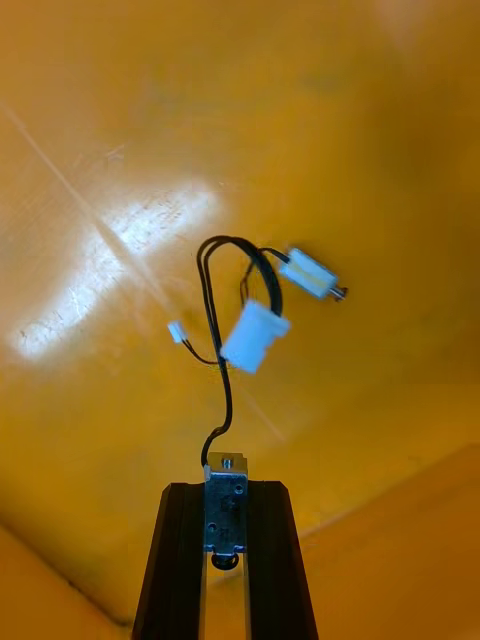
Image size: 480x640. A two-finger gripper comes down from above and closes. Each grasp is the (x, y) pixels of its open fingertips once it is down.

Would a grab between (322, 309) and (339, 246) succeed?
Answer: Yes

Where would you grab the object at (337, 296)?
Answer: [[292, 189], [318, 347]]

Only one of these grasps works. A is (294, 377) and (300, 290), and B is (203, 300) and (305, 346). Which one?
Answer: B

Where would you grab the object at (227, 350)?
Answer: [[213, 306], [289, 354]]

